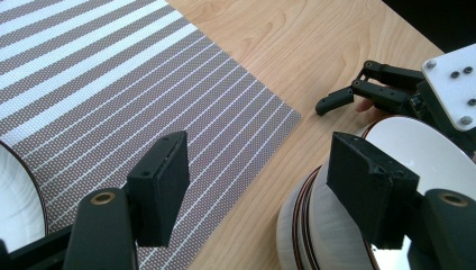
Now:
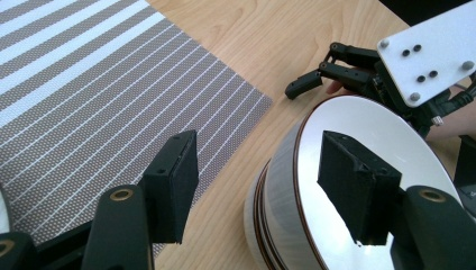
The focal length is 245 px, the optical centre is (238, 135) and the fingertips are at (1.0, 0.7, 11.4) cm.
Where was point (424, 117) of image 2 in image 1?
[468, 142]
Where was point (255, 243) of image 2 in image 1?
[293, 265]
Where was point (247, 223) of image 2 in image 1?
[283, 243]
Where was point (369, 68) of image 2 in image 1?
[405, 87]
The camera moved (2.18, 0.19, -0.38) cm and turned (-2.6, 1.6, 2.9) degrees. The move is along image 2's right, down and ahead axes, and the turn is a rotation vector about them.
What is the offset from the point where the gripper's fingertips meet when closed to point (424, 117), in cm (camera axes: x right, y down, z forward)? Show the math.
Same point in image 1: (468, 142)
Lens distortion: small
Without the rotation = (468, 142) rotated by (2.6, -1.6, -2.9) degrees = (455, 120)
Shift in x = 455 - 424 = 31 px
Pixels from centre = 455 - 238 = 217 px
Depth = (focal length * move right - pixels from centre * move ahead) / shift = (245 * 2.18 - 217 * (-0.38)) / 31 = (534.1 - (-82.46)) / 31 = 616.56 / 31 = 19.9 cm
Right of the camera: about 15.4 cm
Down from the camera: about -1.5 cm
Offset = (right, down, depth) - fingertips = (15.4, -1.5, 19.9) - (1.0, 0.7, 11.4) = (14.4, -2.2, 8.5) cm
Between the fingers? no
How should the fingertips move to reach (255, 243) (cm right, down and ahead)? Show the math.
Same point in image 1: (293, 265)
Lens distortion: small
Without the rotation = (293, 265) rotated by (2.6, -1.6, -2.9) degrees = (291, 248)
Shift in x = 291 - 255 = 36 px
Pixels from centre = 291 - 238 = 53 px
Depth = (focal length * move right - pixels from centre * move ahead) / shift = (245 * 2.18 - 53 * (-0.38)) / 36 = (534.1 - (-20.14)) / 36 = 554.24 / 36 = 15.4 cm
Right of the camera = (x - centre x) * depth / focal length = (255 - 238) * 15.4 / 245 = 1.1 cm
Down from the camera = (y - centre y) * depth / focal length = (243 - 135) * 15.4 / 245 = 6.8 cm
Offset = (right, down, depth) - fingertips = (1.1, 6.8, 15.4) - (1.0, 0.7, 11.4) = (0.1, 6.1, 4.0) cm
Between the fingers? no
